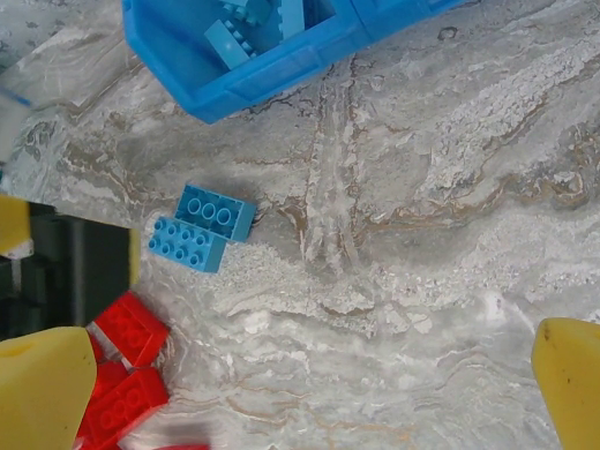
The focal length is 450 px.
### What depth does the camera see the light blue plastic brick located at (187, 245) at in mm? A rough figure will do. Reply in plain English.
The depth of the light blue plastic brick located at (187, 245) is 367 millimeters.

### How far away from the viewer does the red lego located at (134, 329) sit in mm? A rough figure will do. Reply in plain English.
The distance between the lens and the red lego located at (134, 329) is 368 millimeters.

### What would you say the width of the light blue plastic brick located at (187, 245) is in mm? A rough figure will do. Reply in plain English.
Side to side, the width of the light blue plastic brick located at (187, 245) is about 31 millimeters.

